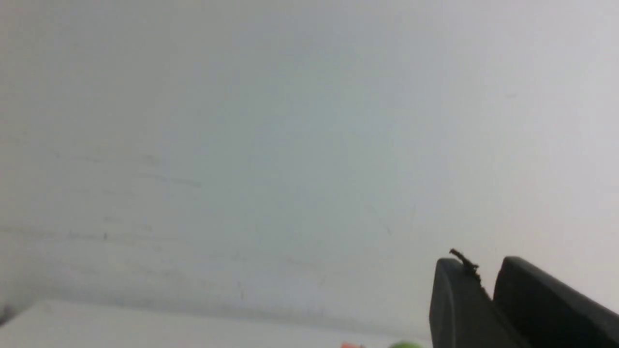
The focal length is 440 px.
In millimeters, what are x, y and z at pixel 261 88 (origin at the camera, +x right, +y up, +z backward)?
(-84, 154, -741)

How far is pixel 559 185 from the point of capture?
811mm

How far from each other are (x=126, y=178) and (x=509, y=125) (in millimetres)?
679

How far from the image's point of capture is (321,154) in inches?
30.25

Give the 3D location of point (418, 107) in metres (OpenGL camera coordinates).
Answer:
(0.188, 0.128, -0.770)

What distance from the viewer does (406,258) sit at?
0.81 m

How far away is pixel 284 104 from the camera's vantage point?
0.75 meters

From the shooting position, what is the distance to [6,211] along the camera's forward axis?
29.16 inches

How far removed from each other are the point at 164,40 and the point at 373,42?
34.6 centimetres

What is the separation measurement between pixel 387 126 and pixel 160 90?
0.39 meters

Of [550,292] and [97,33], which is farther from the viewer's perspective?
[97,33]

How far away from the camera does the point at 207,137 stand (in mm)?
748

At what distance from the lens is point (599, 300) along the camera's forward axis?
2.738ft

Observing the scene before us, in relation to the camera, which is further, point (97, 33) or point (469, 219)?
point (469, 219)

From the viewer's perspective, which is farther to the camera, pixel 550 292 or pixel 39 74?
pixel 39 74

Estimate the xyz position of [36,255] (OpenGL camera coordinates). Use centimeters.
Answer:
(-47.5, -13.1, -75.7)

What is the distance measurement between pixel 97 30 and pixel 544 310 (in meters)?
0.77

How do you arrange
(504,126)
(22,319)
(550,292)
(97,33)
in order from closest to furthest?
(550,292)
(22,319)
(97,33)
(504,126)

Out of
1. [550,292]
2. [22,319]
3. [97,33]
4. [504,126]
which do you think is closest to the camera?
[550,292]

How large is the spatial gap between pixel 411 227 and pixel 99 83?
1.933ft

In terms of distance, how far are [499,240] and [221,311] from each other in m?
0.53

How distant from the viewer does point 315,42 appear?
2.404ft

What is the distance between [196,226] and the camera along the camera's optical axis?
77.0 cm
